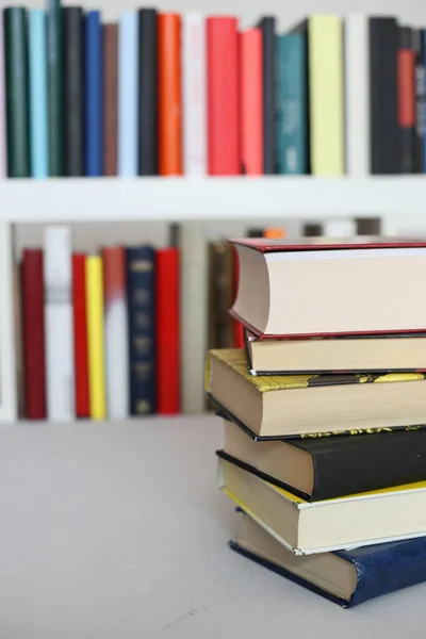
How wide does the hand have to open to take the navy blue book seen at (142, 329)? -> Roughly 32 millimetres
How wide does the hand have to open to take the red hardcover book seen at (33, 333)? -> Roughly 27 millimetres
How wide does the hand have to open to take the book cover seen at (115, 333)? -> Roughly 27 millimetres
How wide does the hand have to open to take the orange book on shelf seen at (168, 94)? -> Roughly 24 millimetres
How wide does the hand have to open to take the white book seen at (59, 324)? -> Roughly 32 millimetres
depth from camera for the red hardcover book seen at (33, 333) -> Roughly 1699 millimetres
